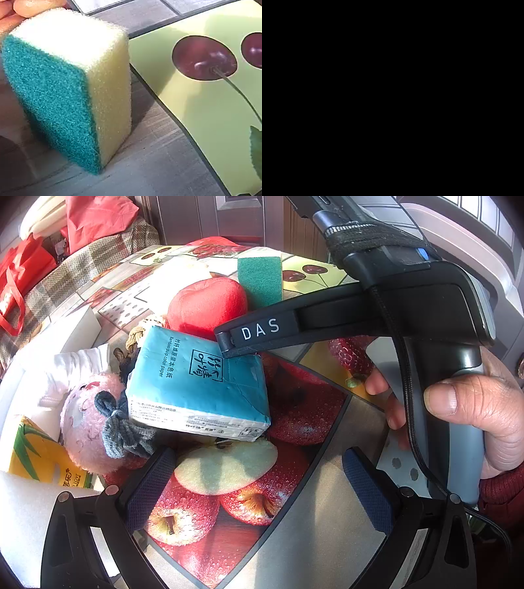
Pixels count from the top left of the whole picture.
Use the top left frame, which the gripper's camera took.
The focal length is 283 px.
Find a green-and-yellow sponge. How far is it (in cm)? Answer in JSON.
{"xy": [69, 94], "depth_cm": 8.9}
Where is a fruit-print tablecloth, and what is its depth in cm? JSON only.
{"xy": [228, 99], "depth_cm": 14.1}
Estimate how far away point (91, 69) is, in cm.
8.1
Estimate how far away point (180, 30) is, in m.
0.175
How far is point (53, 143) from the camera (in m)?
0.122
